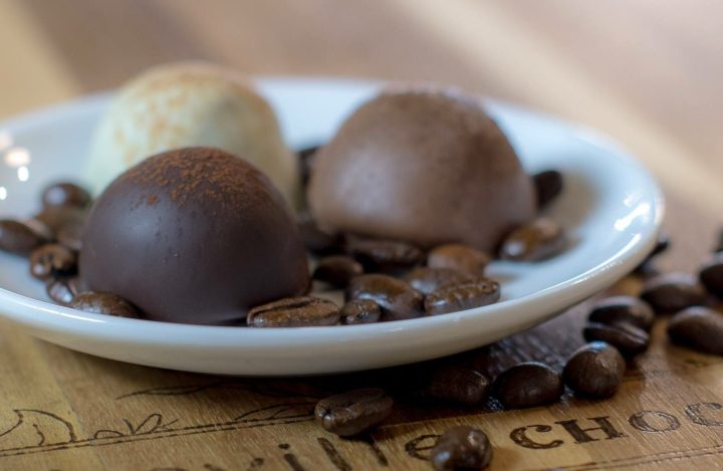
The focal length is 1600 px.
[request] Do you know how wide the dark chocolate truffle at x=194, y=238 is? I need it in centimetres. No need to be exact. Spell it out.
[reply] Three centimetres
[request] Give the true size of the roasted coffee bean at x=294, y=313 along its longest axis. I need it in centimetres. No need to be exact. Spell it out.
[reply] One centimetre
